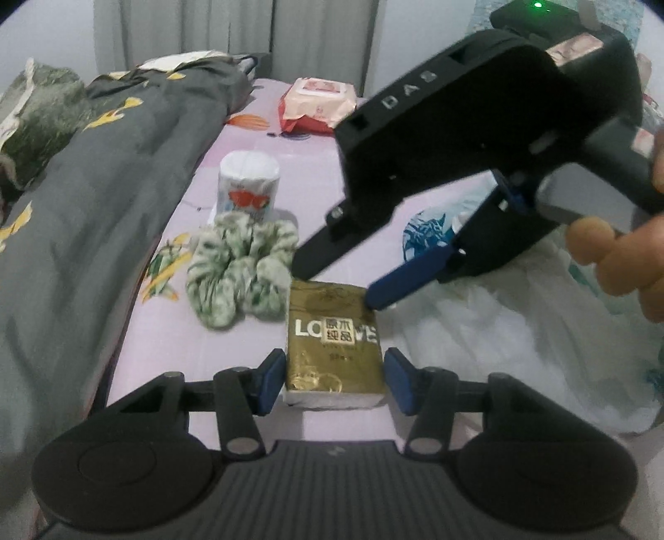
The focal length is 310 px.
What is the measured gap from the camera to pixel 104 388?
0.14 metres

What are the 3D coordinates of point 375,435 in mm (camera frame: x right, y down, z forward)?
(22, 88, 158)

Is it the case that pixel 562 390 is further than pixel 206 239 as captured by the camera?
No

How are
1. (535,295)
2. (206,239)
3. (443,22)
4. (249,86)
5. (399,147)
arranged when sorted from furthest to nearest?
(443,22), (249,86), (206,239), (535,295), (399,147)

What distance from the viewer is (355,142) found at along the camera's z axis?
3.43 inches

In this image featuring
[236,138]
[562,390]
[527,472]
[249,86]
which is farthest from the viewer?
[249,86]

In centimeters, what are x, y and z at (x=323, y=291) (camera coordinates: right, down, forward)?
(-0.8, 0.7, 16.9)

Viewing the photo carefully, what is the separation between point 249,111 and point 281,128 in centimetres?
8.7

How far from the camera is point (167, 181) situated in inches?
9.85

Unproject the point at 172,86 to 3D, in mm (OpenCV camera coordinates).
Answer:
(-230, -271, 327)

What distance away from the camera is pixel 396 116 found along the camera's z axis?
81 millimetres

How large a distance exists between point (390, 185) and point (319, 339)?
0.08 metres

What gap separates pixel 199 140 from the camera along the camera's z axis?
0.31 metres

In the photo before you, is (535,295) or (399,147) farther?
(535,295)

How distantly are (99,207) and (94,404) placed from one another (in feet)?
0.48

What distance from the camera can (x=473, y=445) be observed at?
0.06 m

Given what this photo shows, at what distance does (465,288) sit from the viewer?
0.554 ft

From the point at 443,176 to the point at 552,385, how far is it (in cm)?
12.0

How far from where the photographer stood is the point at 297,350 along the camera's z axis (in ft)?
0.47

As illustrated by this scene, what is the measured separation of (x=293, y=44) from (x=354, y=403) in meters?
2.38

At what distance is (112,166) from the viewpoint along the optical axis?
208mm

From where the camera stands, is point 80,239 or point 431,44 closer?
point 80,239

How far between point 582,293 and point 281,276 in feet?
0.60
